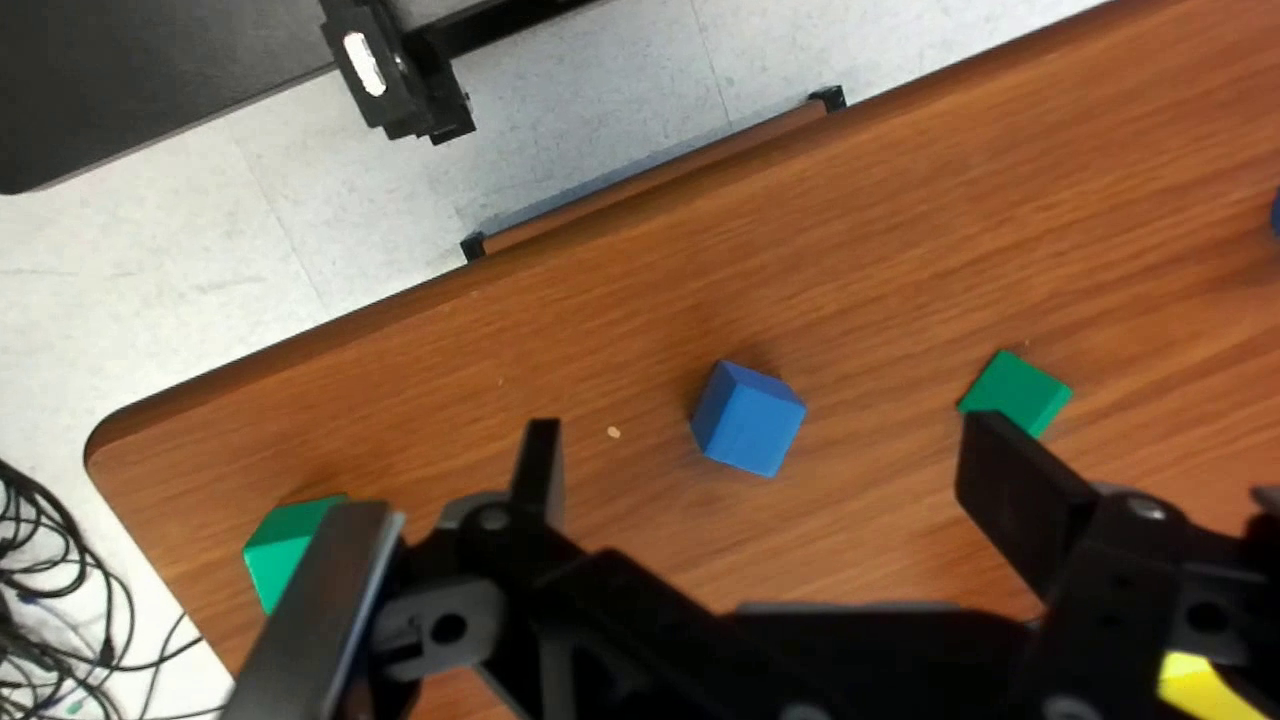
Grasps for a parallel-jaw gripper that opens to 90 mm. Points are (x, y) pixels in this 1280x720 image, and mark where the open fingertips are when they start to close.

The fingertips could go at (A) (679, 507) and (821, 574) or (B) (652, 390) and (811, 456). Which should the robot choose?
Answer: B

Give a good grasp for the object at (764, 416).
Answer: [[649, 373], [838, 425]]

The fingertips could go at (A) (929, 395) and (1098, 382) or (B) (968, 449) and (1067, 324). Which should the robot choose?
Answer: B

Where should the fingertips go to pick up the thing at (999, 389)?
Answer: [[1014, 422], [1031, 338]]

